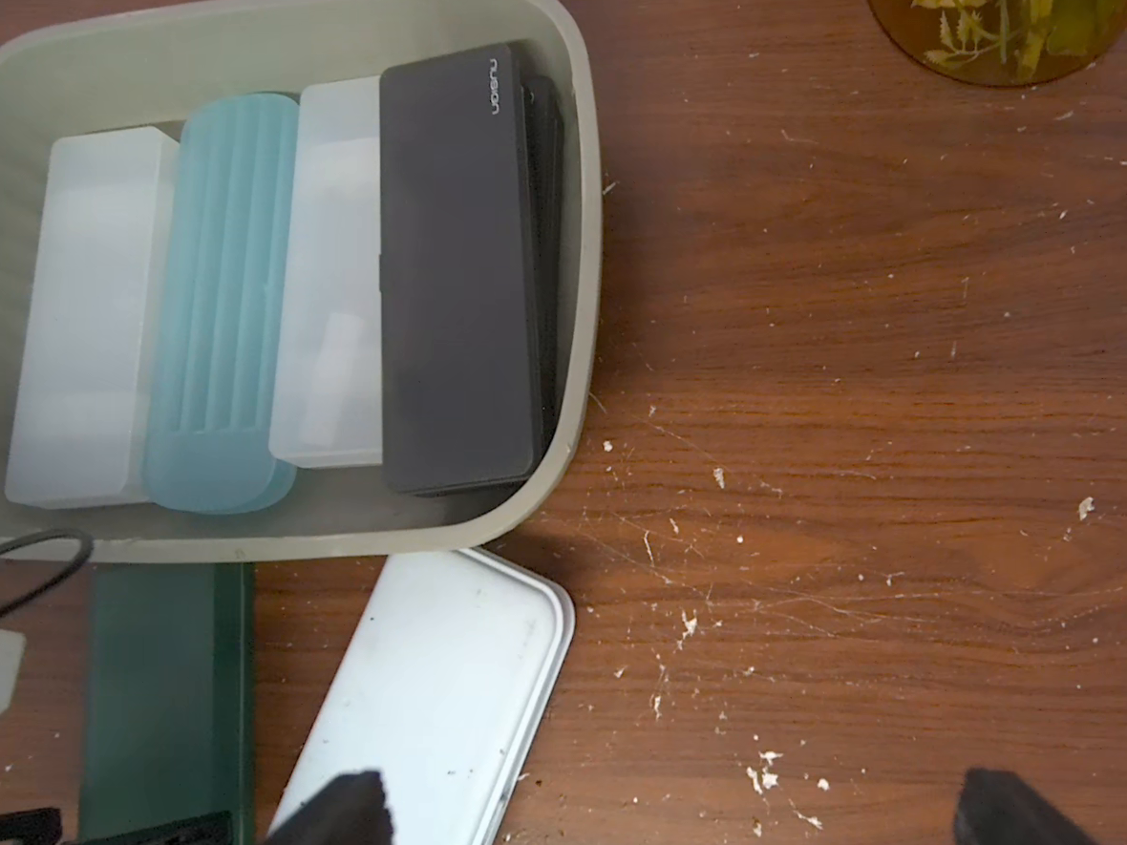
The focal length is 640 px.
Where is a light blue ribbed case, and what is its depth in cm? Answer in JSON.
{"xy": [212, 470], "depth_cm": 32.5}
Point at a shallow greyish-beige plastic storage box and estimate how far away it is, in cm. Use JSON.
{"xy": [111, 72], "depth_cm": 35.5}
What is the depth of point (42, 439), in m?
0.339
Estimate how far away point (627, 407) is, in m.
0.331
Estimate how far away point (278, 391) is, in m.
0.328
